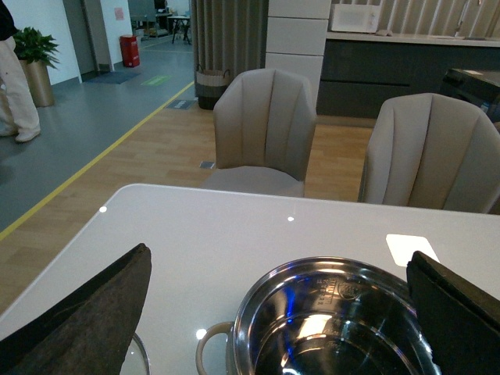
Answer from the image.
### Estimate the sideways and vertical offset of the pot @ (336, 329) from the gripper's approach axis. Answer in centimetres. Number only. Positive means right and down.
(10.4, 28.7)

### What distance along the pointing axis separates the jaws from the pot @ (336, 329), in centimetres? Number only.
18.3

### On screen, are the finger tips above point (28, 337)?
yes

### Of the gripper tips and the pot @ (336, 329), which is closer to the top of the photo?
the gripper tips

